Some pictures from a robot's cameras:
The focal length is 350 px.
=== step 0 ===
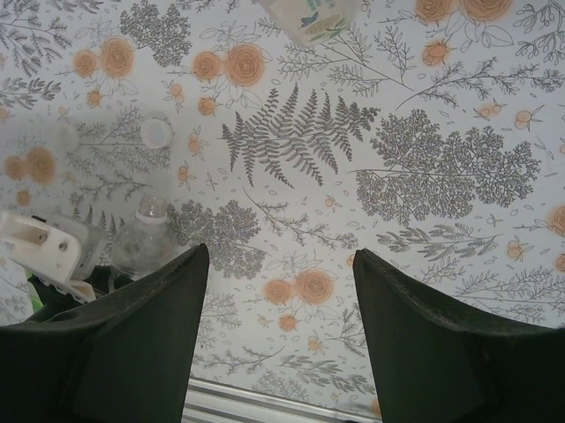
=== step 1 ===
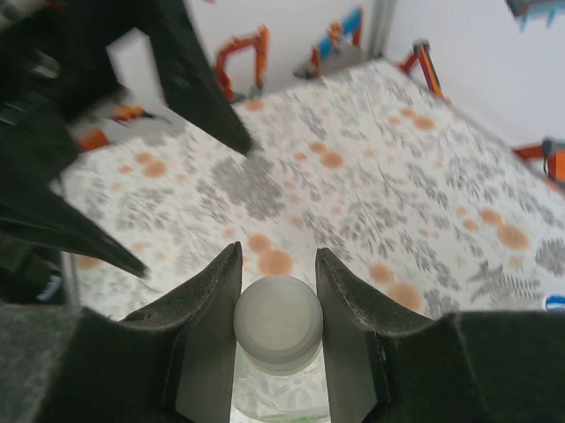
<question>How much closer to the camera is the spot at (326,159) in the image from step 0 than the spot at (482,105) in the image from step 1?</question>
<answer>31 centimeters</answer>
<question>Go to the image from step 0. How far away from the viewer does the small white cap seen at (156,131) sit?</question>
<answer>Around 37 centimeters</answer>
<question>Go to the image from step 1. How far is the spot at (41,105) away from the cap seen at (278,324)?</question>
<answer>Around 16 centimeters</answer>
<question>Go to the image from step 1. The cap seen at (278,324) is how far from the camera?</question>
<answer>Around 12 centimeters</answer>
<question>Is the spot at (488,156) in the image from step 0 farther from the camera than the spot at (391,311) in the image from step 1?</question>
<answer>Yes</answer>
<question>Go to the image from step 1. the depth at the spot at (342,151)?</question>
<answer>Around 61 centimeters</answer>
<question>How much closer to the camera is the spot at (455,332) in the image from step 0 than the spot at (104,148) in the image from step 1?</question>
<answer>58 centimeters</answer>
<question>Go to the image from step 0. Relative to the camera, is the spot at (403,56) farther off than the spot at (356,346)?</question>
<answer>No</answer>
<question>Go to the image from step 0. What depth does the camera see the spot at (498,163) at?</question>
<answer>Around 30 centimeters</answer>
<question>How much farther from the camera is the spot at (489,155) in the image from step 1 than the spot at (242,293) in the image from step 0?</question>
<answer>20 centimeters</answer>
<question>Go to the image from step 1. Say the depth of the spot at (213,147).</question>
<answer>Around 63 centimeters</answer>
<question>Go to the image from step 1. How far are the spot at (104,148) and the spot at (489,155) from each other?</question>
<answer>Around 69 centimeters</answer>
